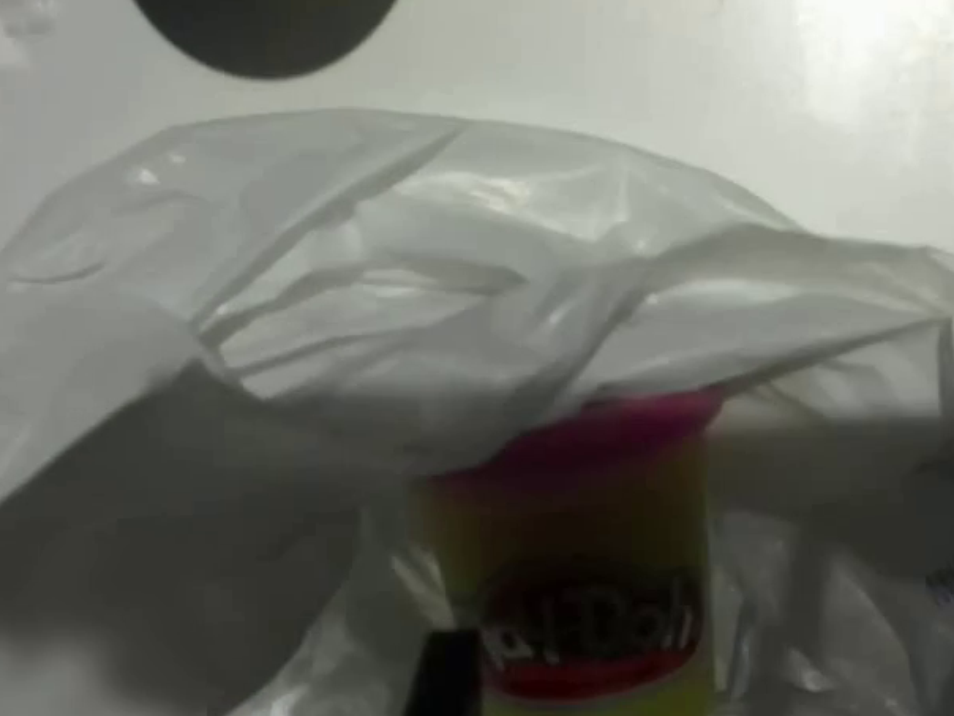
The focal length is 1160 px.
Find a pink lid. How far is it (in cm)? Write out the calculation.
Location: (616, 432)
Edge pixels: (437, 483), (721, 401)
Apparent span = sqrt((721 - 437)^2 + (483 - 401)^2) = 296 px
Physical span ≈ 4.1 cm
Distance from the camera = focal length * physical span / apparent span = 1160 * 4.1 / 296 = 16.1 cm
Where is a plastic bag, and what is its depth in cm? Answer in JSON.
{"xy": [174, 479], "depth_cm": 15.3}
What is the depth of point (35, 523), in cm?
15.1
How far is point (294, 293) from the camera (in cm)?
16.3
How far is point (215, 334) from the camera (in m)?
0.160
